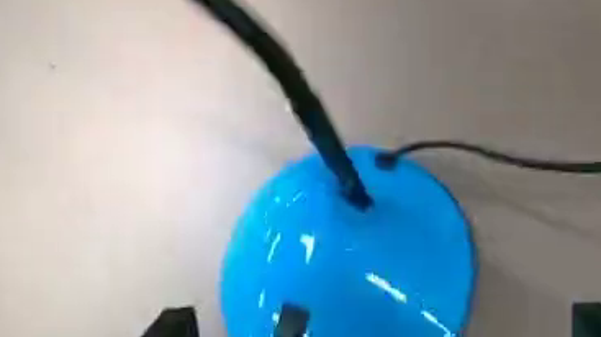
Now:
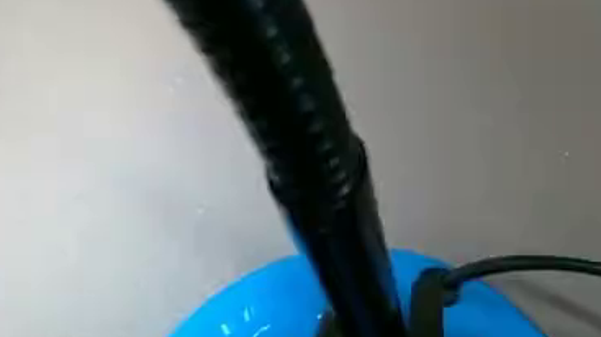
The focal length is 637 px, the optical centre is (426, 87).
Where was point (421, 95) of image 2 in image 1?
[378, 61]
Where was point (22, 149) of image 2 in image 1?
[148, 103]
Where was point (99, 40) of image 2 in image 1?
[183, 35]
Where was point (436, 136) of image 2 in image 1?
[386, 84]
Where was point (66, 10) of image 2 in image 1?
[158, 16]
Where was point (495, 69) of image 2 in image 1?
[420, 43]
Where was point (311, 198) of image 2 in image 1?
[313, 108]
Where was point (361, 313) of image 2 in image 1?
on the gripper
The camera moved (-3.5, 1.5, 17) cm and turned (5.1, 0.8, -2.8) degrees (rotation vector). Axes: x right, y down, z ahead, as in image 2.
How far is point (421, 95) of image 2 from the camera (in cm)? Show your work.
Match in image 1: (378, 61)
Lens distortion: small
Corrected for the turn = (378, 61) rotated by (-5.1, -0.8, 2.8) degrees = (369, 115)
Disparity in x = 369 - 421 = -52 px
Pixels from centre = 369 - 426 = -57 px
Depth = (focal length * move right - pixels from centre * move ahead) / disparity = (637 * (-3.5) - (-57) * 17) / (-52) = (-2229.5 - (-969)) / (-52) = -1260.5 / (-52) = 24.2 cm
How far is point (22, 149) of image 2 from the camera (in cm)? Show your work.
Match in image 1: (148, 103)
Lens distortion: small
Corrected for the turn = (148, 103) rotated by (-5.1, -0.8, 2.8) degrees = (134, 146)
Disparity in x = 134 - 22 = 112 px
Pixels from centre = 134 - 426 = -292 px
Depth = (focal length * move right - pixels from centre * move ahead) / disparity = (637 * (-3.5) - (-292) * 17) / 112 = (-2229.5 - (-4964)) / 112 = 2734.5 / 112 = 24.4 cm
